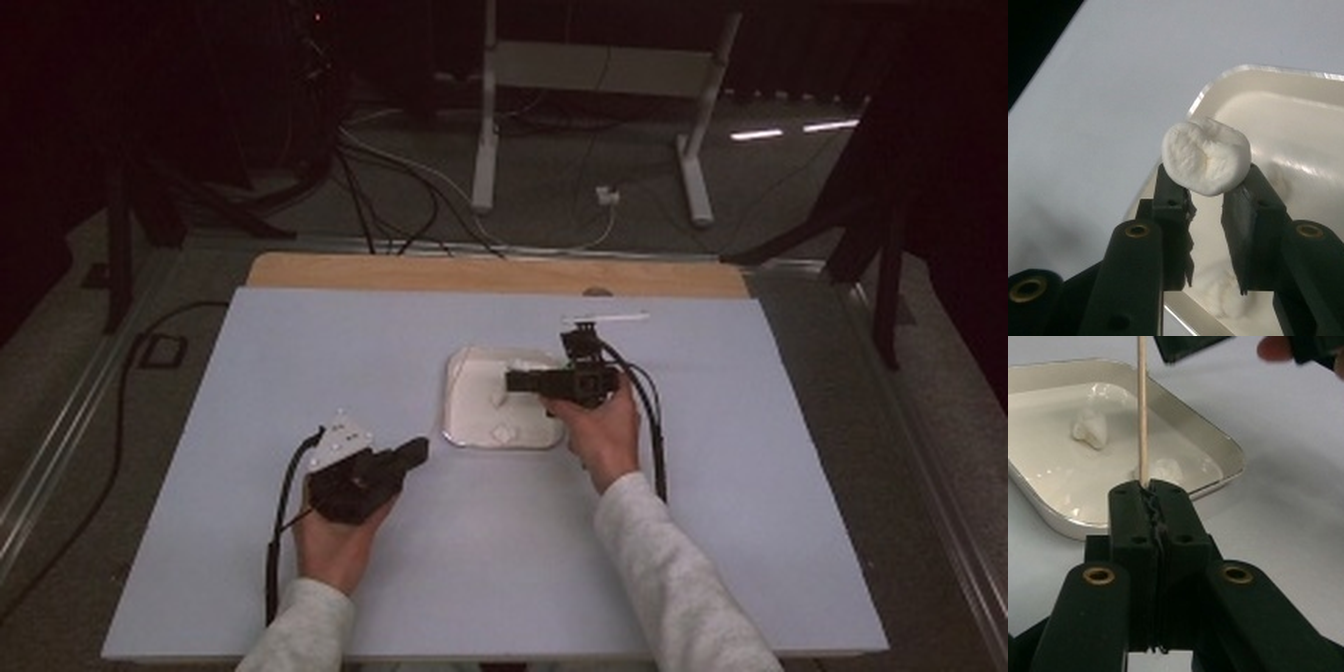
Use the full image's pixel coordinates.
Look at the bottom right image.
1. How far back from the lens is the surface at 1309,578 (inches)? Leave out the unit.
9.0
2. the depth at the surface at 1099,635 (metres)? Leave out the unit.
0.058
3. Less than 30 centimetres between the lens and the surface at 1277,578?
yes
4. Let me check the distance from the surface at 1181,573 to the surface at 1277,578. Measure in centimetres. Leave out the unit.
15.0
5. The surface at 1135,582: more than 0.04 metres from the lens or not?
yes
